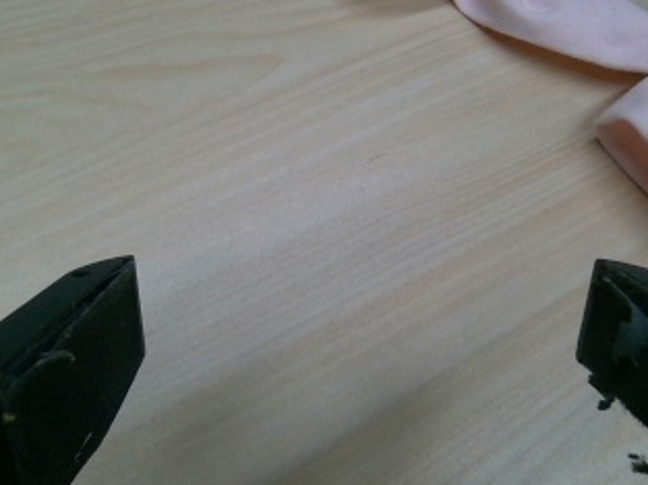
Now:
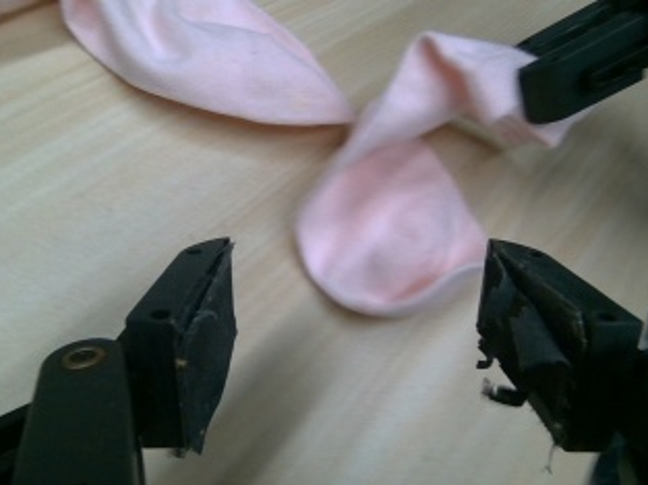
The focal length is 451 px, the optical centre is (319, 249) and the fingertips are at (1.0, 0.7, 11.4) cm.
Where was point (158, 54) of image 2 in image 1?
[529, 7]
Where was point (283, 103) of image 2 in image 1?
[635, 52]
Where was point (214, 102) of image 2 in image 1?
[573, 47]
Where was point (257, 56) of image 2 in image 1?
[617, 12]
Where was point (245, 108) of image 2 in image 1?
[600, 54]
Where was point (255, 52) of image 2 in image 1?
[615, 8]
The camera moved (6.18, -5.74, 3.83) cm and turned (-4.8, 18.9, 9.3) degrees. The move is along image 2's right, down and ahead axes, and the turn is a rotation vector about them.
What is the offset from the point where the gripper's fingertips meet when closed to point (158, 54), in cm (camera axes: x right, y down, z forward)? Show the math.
Match in image 1: (529, 7)
Lens distortion: small
With the camera's turn undone = (529, 7) rotated by (4.8, -18.9, -9.3) degrees = (331, -41)
Disparity in x = 331 - 158 = 173 px
Pixels from centre = 331 - 319 = 12 px
Depth = (focal length * move right - pixels from centre * move ahead) / disparity = (451 * 6.18 - 12 * 3.83) / 173 = (2787.18 - 45.96) / 173 = 2741.22 / 173 = 15.8 cm
Right of the camera = (x - centre x) * depth / focal length = (158 - 319) * 15.8 / 451 = -5.6 cm
Down from the camera = (y - centre y) * depth / focal length = (54 - 249) * 15.8 / 451 = -6.8 cm
Offset = (right, down, depth) - fingertips = (-5.6, -6.8, 15.8) - (1.0, 0.7, 11.4) = (-6.6, -7.5, 4.4) cm
Between the fingers? no
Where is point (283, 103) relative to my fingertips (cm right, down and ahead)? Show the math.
Match in image 1: (635, 52)
Lens distortion: small
With the camera's turn undone = (635, 52) rotated by (4.8, -18.9, -9.3) degrees = (425, 4)
Disparity in x = 425 - 283 = 142 px
Pixels from centre = 425 - 319 = 106 px
Depth = (focal length * move right - pixels from centre * move ahead) / disparity = (451 * 6.18 - 106 * 3.83) / 142 = (2787.18 - 405.98) / 142 = 2381.2 / 142 = 16.8 cm
Right of the camera = (x - centre x) * depth / focal length = (283 - 319) * 16.8 / 451 = -1.3 cm
Down from the camera = (y - centre y) * depth / focal length = (103 - 249) * 16.8 / 451 = -5.4 cm
Offset = (right, down, depth) - fingertips = (-1.3, -5.4, 16.8) - (1.0, 0.7, 11.4) = (-2.3, -6.1, 5.4) cm
Between the fingers? no
